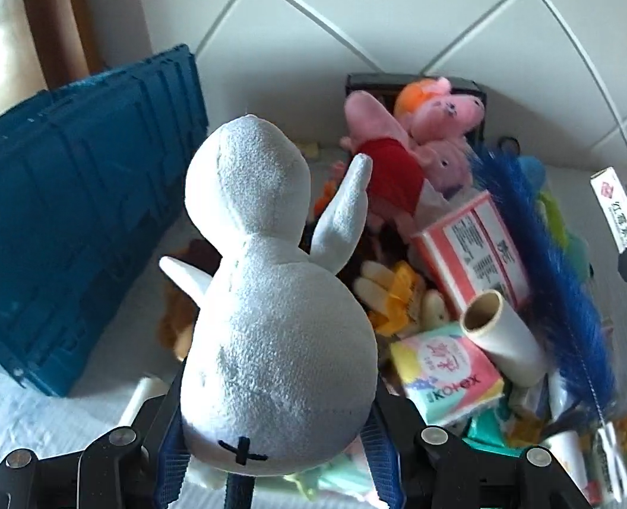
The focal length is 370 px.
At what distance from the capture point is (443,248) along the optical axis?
12.41 inches

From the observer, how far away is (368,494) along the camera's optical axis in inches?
9.96

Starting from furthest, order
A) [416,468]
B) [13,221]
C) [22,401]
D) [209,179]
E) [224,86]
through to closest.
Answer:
[224,86], [22,401], [13,221], [209,179], [416,468]

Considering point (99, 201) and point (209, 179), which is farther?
point (99, 201)

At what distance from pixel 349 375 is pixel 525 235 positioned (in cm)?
33.1

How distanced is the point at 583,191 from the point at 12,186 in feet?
3.187

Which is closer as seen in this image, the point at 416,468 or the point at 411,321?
the point at 416,468

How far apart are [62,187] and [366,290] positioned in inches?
12.55

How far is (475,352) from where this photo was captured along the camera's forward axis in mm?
278

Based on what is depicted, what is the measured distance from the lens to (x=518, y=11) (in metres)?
0.570

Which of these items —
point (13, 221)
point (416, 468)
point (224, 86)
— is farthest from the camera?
point (224, 86)

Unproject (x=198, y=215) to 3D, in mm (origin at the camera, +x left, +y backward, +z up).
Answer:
(40, -124, 14)

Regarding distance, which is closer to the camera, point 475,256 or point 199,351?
point 199,351

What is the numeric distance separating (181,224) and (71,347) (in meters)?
0.340

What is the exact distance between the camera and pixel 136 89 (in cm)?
42.0

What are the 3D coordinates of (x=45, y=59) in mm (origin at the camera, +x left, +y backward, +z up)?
(657, -638, 508)

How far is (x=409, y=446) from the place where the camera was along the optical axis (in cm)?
7.4

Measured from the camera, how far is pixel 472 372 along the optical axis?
0.262 m

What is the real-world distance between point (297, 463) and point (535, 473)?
56mm

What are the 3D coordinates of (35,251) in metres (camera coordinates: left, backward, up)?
(0.263, -0.275, 0.005)

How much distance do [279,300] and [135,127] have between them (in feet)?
1.479

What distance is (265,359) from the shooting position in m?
0.076

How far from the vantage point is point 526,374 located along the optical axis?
11.13 inches
